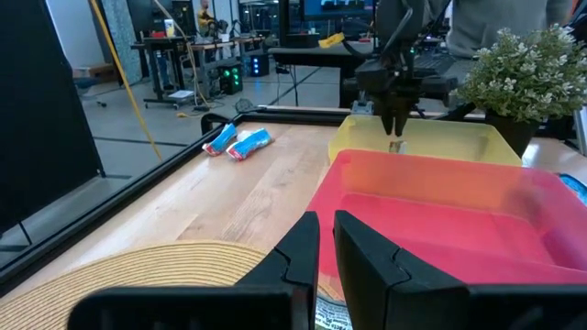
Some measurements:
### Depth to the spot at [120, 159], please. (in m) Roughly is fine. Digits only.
2.51

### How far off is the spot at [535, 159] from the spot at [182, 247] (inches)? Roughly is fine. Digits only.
25

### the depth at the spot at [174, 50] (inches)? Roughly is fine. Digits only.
144

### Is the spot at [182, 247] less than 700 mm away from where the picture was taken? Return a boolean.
True

